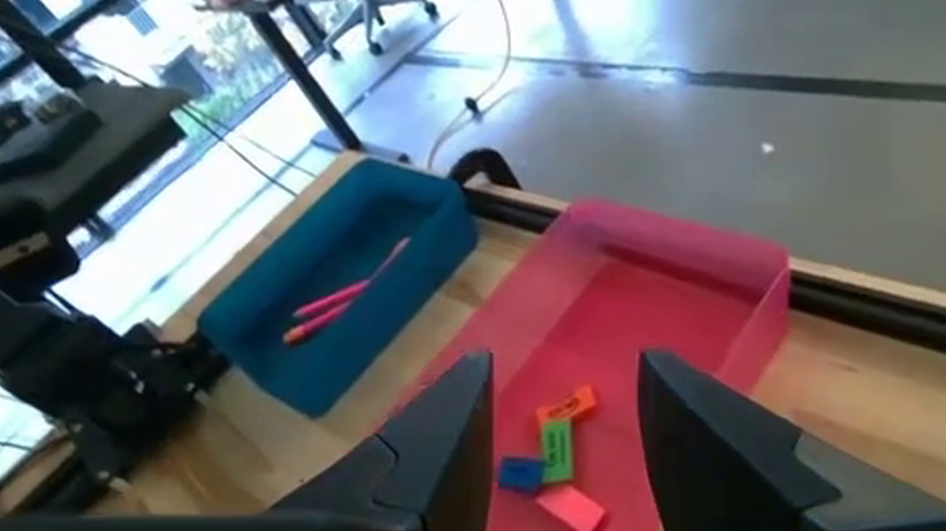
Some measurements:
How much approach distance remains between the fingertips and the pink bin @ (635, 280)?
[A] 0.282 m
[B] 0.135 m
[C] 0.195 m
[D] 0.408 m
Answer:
[D] 0.408 m
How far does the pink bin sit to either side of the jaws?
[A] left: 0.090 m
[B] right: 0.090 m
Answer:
[B] right: 0.090 m
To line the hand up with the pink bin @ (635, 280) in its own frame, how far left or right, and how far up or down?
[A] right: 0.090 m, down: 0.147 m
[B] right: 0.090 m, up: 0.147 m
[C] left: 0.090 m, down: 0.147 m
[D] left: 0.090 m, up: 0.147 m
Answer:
[A] right: 0.090 m, down: 0.147 m
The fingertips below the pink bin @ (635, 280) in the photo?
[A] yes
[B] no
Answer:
[A] yes
